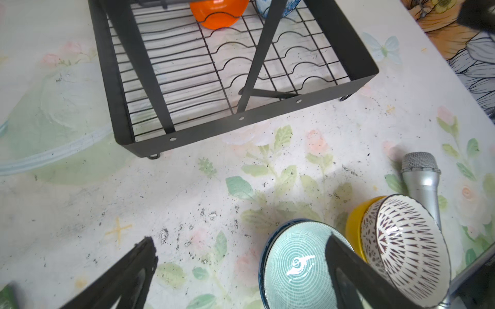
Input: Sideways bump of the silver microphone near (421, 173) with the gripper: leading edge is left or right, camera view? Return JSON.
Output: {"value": "right"}
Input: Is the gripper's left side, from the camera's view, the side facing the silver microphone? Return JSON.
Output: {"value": "no"}
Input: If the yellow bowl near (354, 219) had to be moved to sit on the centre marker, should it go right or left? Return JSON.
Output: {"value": "left"}
